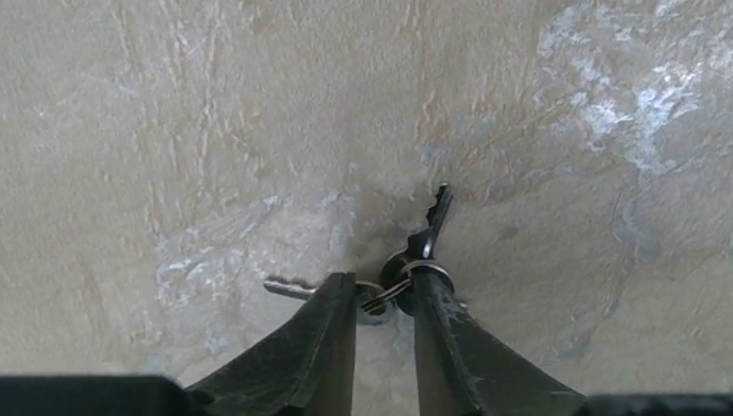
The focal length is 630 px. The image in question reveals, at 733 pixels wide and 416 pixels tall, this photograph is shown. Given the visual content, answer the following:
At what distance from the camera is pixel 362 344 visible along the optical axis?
0.164 metres

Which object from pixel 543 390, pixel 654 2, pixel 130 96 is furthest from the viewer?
pixel 130 96

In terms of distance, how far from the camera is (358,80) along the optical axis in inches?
5.42

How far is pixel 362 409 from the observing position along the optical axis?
17.3 centimetres

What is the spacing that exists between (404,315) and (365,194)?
0.112 ft

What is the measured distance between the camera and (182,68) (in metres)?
0.141

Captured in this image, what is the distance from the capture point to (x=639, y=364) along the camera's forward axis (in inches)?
6.18

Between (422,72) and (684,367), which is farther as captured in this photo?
(684,367)

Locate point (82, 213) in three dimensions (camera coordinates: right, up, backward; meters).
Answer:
(-0.071, -0.001, -0.159)

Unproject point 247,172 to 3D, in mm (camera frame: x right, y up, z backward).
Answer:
(-28, 8, -149)

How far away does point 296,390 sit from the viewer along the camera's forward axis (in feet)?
0.263

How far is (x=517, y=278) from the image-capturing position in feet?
0.498

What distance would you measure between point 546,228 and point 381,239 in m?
0.039

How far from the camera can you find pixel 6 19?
0.142 meters

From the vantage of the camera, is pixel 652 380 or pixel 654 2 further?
pixel 652 380

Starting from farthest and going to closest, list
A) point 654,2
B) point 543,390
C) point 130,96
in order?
point 130,96
point 654,2
point 543,390

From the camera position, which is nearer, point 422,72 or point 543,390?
point 543,390

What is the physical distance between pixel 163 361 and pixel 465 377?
114 millimetres

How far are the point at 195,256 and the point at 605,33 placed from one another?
11.0cm

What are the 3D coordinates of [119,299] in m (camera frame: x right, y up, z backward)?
(-0.065, -0.024, -0.168)

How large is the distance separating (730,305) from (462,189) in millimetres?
72

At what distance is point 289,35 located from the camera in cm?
13.6

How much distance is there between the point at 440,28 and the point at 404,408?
0.100m
